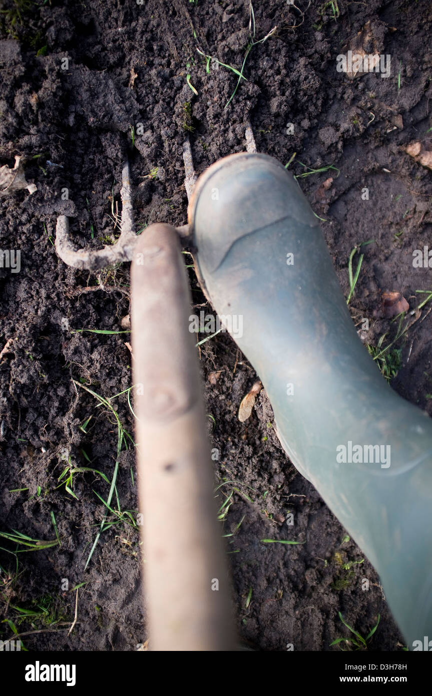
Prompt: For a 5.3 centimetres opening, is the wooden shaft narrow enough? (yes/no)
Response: Yes.

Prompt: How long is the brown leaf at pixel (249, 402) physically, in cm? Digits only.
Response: 3.8

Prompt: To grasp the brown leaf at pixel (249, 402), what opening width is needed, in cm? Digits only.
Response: 1.0

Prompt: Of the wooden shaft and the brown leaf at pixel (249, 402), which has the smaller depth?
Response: wooden shaft

